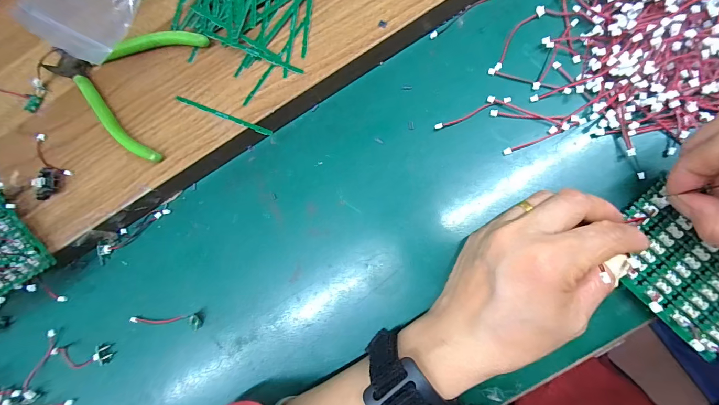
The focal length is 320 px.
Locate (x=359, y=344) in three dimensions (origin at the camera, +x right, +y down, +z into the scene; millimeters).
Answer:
(0, 103, 233)

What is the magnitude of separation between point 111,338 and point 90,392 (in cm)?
5.0

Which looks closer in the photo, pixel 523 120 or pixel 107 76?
pixel 523 120

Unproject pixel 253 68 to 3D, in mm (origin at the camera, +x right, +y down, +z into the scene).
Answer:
(-81, -101, 243)

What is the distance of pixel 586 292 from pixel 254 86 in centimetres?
25.4

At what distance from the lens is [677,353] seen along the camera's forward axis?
0.80 meters

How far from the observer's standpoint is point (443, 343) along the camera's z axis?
179 mm

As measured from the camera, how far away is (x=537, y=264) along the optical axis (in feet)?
0.50

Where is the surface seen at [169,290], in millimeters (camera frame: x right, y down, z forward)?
(-159, 74, 267)

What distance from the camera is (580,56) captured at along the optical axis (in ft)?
0.75

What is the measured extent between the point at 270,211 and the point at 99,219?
13.2 cm

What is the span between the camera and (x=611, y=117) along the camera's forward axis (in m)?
0.22

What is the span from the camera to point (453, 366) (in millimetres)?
174

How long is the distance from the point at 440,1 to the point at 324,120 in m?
0.12

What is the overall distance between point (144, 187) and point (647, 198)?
1.165ft

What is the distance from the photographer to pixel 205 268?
0.26m

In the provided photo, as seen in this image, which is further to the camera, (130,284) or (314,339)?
(130,284)

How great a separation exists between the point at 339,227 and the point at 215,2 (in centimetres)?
20.0

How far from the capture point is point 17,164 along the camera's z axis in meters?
0.28

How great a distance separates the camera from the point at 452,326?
0.18 metres

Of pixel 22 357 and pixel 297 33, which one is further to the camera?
pixel 22 357
